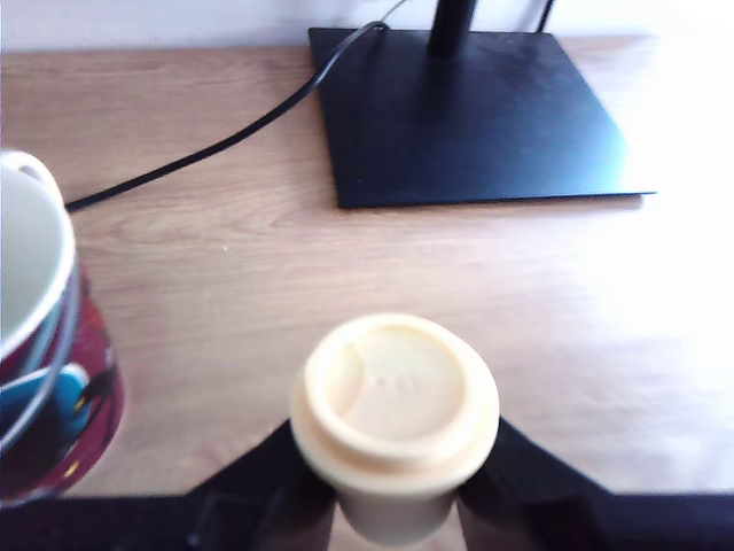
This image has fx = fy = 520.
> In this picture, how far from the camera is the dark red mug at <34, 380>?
approx. 12.4 centimeters
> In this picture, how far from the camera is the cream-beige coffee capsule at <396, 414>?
approx. 7.9 centimeters
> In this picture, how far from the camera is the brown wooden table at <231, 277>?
approx. 23.2 centimeters
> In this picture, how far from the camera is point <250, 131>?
approx. 29.8 centimeters
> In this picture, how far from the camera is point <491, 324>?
approx. 23.0 centimeters
